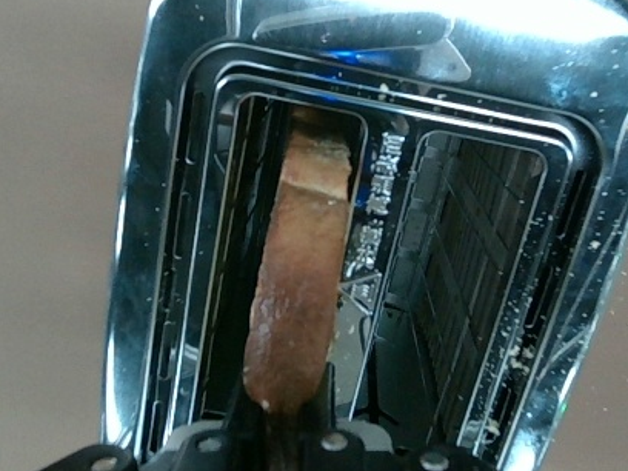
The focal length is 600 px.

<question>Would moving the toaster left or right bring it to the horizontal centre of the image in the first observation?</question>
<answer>Left.</answer>
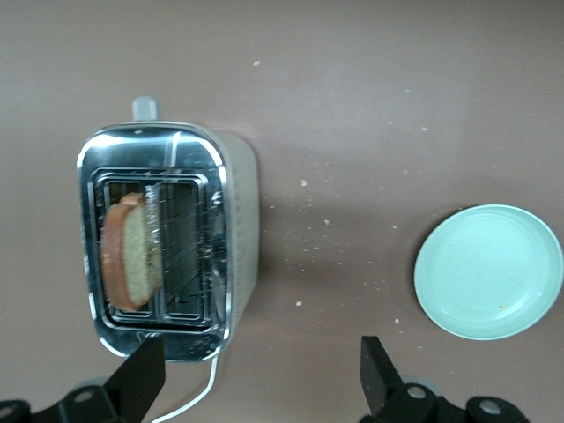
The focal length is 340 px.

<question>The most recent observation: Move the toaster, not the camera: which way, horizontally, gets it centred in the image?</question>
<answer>Right.</answer>
